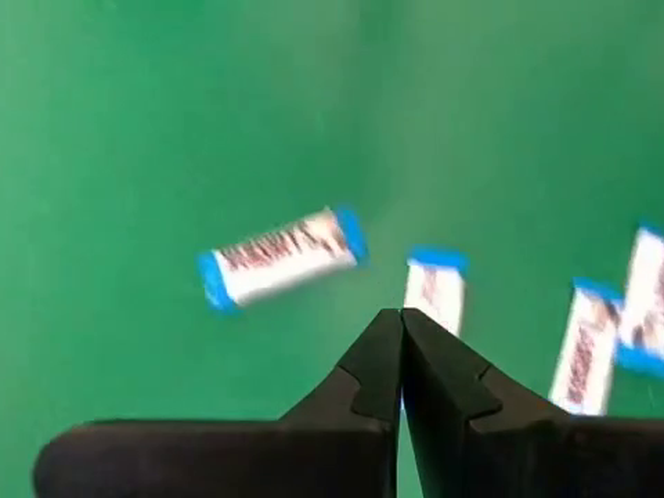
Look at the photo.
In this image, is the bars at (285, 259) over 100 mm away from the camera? Yes
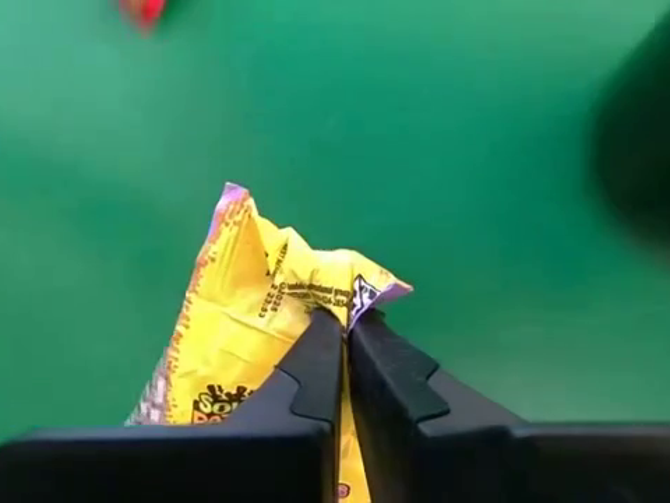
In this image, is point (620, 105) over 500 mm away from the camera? No
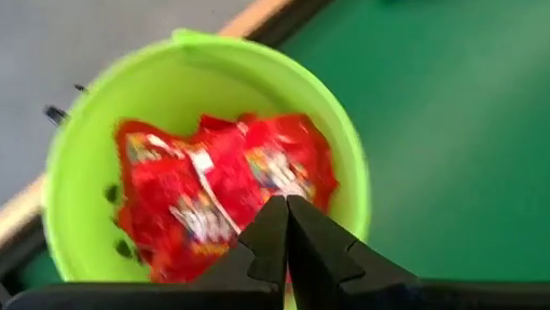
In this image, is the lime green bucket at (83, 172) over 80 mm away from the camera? Yes
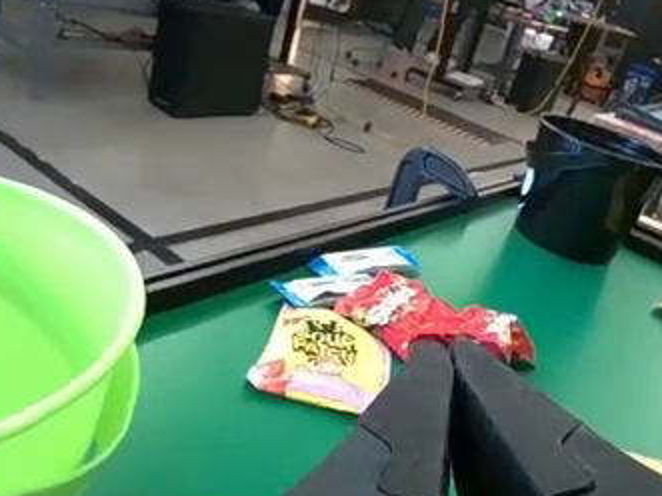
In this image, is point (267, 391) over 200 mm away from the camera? Yes
